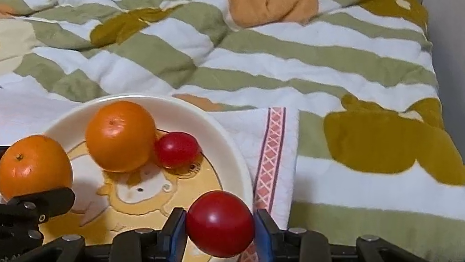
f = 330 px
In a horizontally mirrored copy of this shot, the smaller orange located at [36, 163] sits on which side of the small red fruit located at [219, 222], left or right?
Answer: right
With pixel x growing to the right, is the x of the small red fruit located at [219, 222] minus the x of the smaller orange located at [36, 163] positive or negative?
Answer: positive
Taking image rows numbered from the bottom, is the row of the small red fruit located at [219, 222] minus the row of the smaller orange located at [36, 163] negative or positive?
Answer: negative
